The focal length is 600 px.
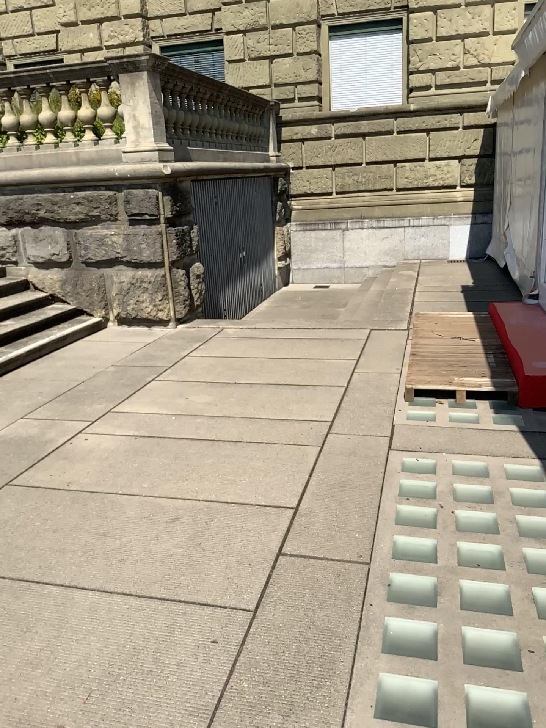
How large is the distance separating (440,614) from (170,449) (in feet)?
6.50

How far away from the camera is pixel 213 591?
7.82 feet

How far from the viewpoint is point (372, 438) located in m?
3.73

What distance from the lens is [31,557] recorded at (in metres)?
2.68

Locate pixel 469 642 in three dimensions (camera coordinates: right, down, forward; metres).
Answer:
(0.68, 0.98, 2.08)

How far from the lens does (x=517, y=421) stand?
3943 mm

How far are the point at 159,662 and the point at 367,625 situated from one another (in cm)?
74

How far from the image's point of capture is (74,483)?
11.0 feet

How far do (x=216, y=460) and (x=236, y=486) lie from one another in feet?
1.16

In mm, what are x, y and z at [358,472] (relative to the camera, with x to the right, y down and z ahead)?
(473, 635, 3309)

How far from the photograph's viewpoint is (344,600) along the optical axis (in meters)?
2.31

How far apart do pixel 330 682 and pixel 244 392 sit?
2.88m

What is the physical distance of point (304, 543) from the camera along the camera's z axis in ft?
8.81

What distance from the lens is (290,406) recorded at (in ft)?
14.1

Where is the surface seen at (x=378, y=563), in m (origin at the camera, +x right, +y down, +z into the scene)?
(0.44, 0.86, 2.53)

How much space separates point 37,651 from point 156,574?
1.75 ft

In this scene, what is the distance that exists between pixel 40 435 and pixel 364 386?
237 centimetres

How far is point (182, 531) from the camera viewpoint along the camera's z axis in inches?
110
